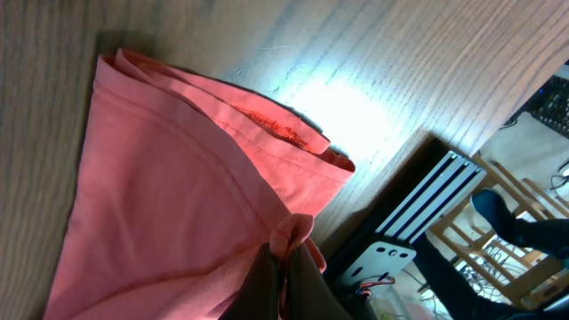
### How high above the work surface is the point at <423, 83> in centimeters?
0.0 cm

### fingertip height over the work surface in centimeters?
12.4 cm

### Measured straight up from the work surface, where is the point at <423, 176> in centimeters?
1.7 cm

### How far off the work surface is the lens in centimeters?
18.0 cm

